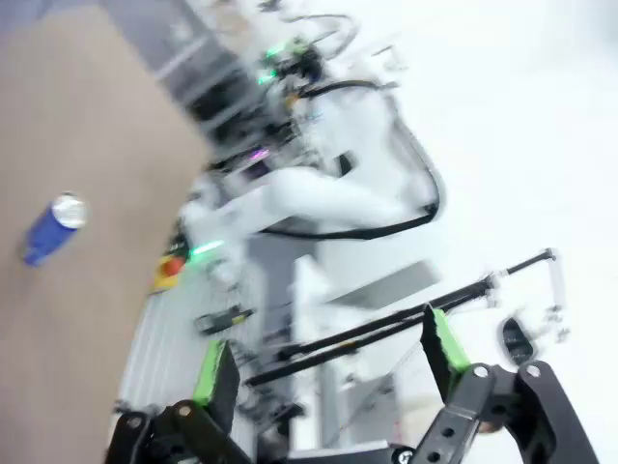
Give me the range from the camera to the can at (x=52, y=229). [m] 0.345 m
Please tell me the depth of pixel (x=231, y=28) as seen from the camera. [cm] 219.6 cm
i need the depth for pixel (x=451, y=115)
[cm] 378.6 cm
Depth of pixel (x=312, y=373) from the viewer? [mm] 1131 mm
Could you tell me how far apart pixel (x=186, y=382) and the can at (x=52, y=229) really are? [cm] 53.8 cm
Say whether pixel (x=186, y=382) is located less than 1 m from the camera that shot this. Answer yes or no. yes
